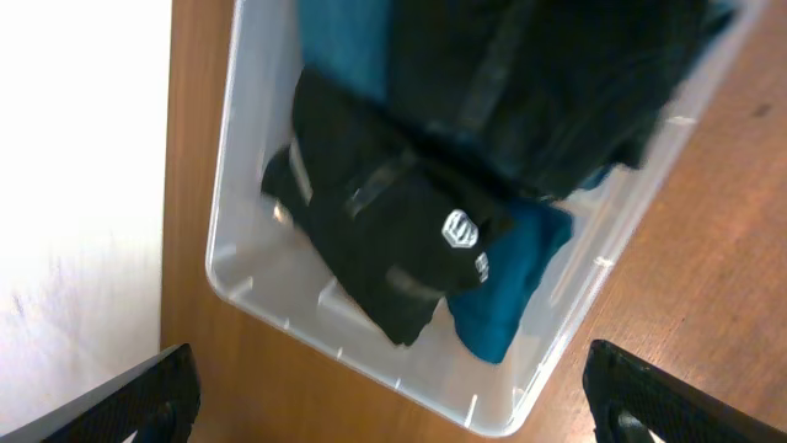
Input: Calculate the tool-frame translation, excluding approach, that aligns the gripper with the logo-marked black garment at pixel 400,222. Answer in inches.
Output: right 0.2 inches, down 1.7 inches
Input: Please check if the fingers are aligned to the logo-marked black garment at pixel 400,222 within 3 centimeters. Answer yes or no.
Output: no
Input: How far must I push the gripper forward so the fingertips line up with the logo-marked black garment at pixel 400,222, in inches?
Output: about 6.6 inches
